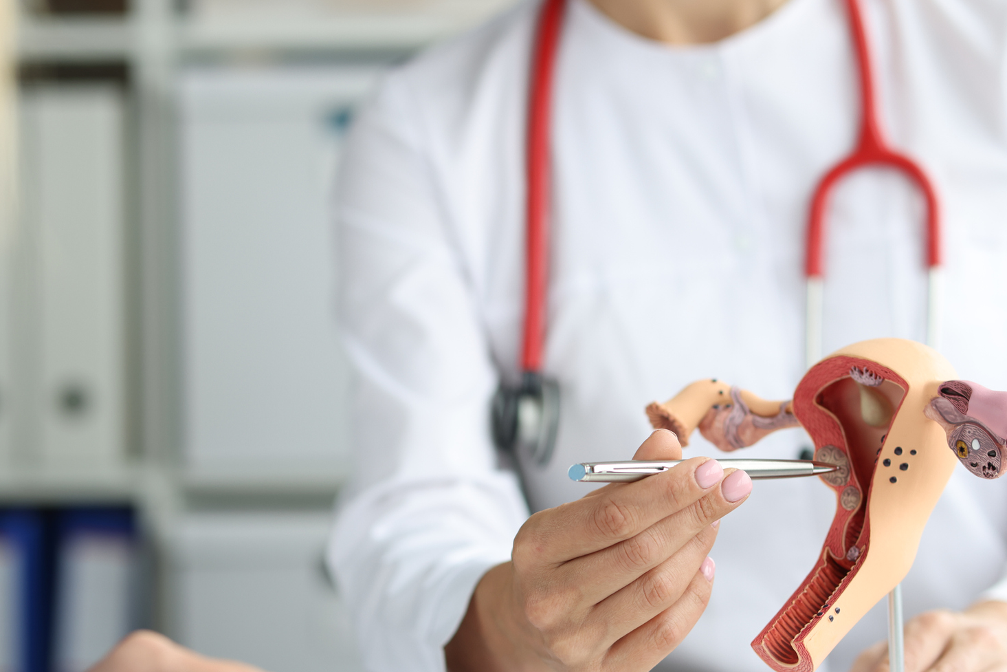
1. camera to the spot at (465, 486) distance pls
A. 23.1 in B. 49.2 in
B. 49.2 in
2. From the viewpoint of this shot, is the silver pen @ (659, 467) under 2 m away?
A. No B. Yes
B. Yes
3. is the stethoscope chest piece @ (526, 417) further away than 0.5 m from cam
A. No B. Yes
B. Yes
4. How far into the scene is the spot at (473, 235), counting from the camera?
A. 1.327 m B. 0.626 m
A. 1.327 m
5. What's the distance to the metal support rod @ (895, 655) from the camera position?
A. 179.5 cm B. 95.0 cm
B. 95.0 cm
